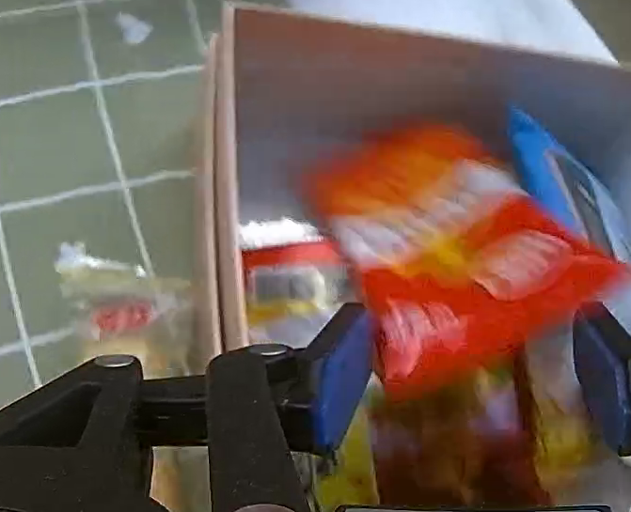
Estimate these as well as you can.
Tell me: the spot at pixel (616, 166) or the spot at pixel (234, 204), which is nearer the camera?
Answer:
The spot at pixel (234, 204)
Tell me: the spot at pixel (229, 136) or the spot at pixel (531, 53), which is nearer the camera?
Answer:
The spot at pixel (229, 136)
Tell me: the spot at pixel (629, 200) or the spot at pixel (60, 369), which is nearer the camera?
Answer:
The spot at pixel (60, 369)
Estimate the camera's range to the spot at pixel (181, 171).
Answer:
10.4in
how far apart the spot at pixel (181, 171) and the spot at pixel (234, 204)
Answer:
3.3in
